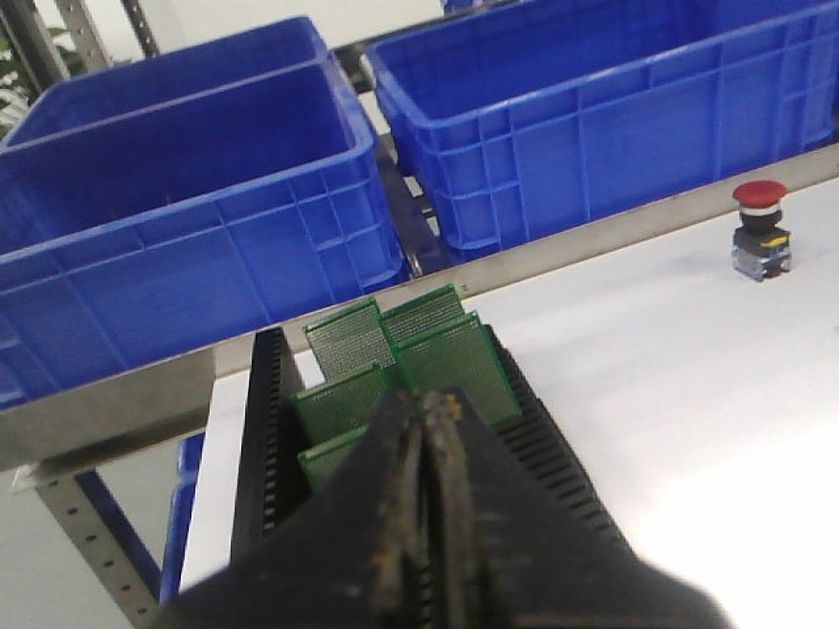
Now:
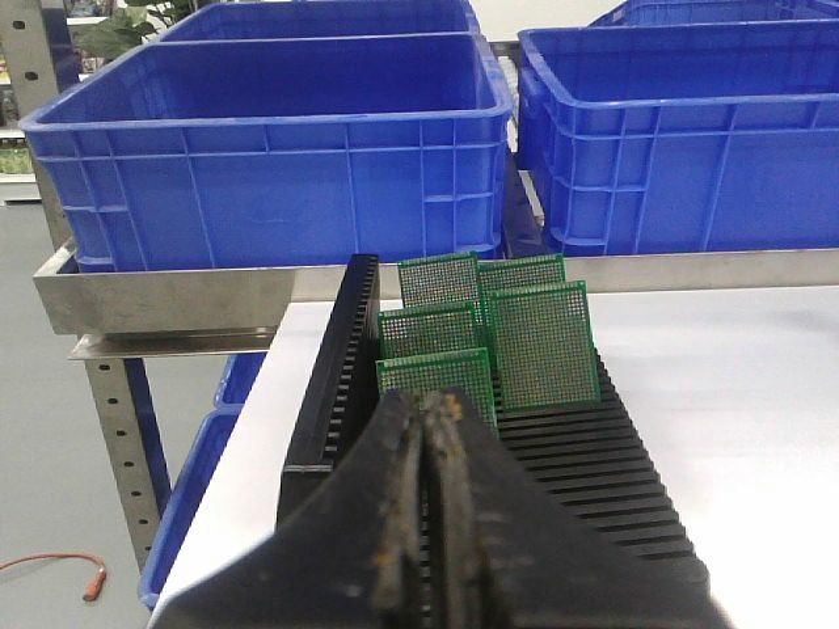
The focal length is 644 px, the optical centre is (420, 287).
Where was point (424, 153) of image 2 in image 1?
[301, 208]
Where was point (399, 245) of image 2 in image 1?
[305, 294]
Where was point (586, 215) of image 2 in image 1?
[474, 219]
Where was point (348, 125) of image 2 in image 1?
[217, 202]
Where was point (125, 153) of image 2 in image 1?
[3, 289]
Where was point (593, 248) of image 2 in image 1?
[488, 247]
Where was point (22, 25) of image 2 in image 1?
out of view
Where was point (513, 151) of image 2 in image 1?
[394, 161]
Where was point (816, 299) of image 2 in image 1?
[698, 238]
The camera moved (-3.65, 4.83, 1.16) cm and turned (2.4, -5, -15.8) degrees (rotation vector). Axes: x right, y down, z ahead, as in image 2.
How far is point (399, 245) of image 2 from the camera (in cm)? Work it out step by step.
Match in image 1: (305, 294)
Lens distortion: small
Without the rotation = (305, 294) rotated by (-2.4, 5, 15.8) degrees = (360, 297)
Parallax in y = 297 - 245 = 52 px
Pixels from centre = 297 - 287 = 10 px
Depth = (focal length · move down - pixels from centre · move ahead) / parallax = (644 · 4.83 - 10 · 1.16) / 52 = (3110.52 - 11.6) / 52 = 3098.92 / 52 = 59.6 cm
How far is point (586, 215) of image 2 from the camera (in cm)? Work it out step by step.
Match in image 1: (474, 219)
Lens distortion: small
Without the rotation = (474, 219) rotated by (-2.4, 5, 15.8) degrees = (543, 270)
Parallax in y = 270 - 215 = 55 px
Pixels from centre = 270 - 287 = -17 px
Depth = (focal length · move down - pixels from centre · move ahead) / parallax = (644 · 4.83 - (-17) · 1.16) / 55 = (3110.52 - (-19.72)) / 55 = 3130.24 / 55 = 56.9 cm
